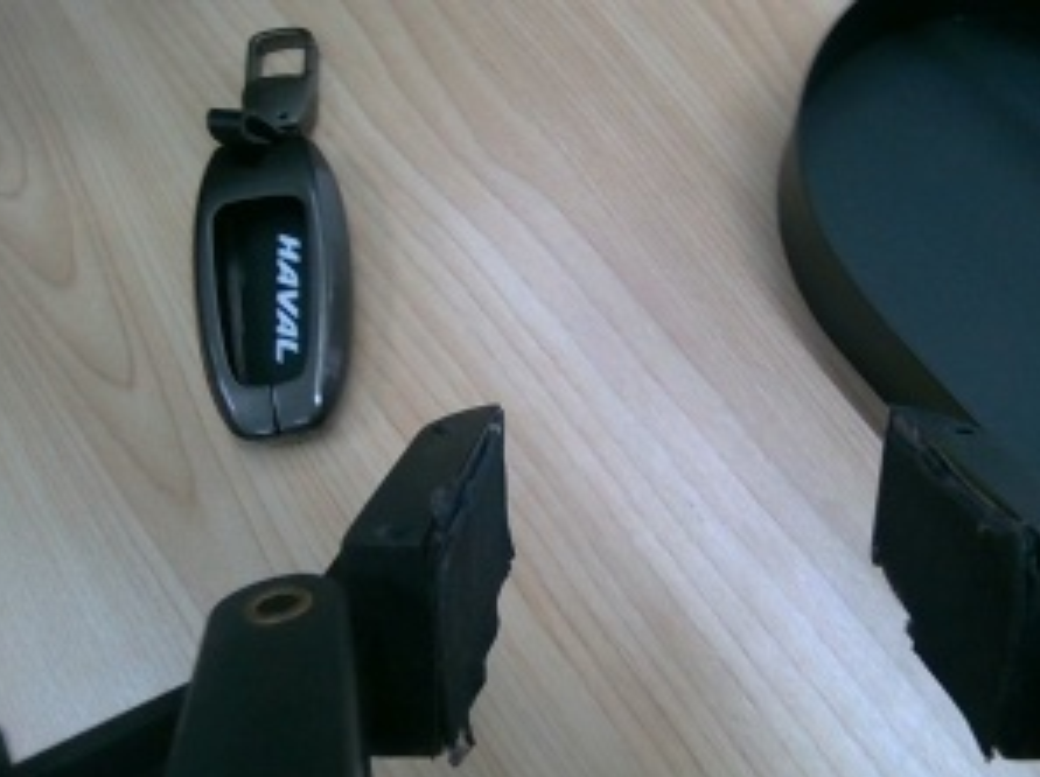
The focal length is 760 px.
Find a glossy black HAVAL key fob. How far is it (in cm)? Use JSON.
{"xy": [271, 257], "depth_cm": 20.8}
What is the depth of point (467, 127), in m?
0.237
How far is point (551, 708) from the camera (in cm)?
18.6
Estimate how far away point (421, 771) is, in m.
0.181
